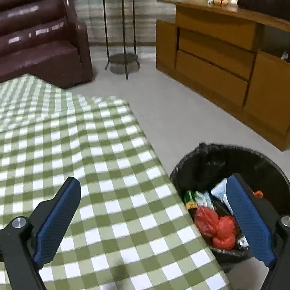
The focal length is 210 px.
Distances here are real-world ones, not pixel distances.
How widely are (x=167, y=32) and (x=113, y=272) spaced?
167.4 centimetres

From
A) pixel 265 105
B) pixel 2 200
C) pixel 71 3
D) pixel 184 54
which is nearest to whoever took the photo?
pixel 2 200

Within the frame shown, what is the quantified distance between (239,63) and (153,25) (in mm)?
1085

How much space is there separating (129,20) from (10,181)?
1.927 metres

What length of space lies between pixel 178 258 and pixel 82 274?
87 mm

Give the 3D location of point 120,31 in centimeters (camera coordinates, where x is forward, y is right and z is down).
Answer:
(178.4, -24.6, -109.1)

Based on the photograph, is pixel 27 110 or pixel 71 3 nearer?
pixel 27 110

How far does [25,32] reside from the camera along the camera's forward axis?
1.520 m

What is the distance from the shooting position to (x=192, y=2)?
113.0 cm

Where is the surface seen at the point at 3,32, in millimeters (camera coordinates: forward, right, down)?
(1441, -1390, -1034)

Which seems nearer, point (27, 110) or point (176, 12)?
point (27, 110)

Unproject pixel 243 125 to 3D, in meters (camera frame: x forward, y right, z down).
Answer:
(1.228, 0.633, -0.114)

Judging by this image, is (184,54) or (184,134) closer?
(184,134)

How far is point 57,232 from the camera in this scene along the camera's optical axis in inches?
2.95

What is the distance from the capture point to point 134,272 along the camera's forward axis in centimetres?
15.6

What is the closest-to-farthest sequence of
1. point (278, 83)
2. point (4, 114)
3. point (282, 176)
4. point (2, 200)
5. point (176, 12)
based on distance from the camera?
point (2, 200) → point (282, 176) → point (4, 114) → point (278, 83) → point (176, 12)

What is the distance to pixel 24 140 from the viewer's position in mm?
286

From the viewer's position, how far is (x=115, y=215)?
0.657ft

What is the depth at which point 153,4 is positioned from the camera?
1.619 metres

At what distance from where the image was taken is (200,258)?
164 mm

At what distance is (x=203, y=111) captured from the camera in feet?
4.447

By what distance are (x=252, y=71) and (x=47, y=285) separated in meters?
1.217

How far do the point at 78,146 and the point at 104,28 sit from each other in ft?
6.513
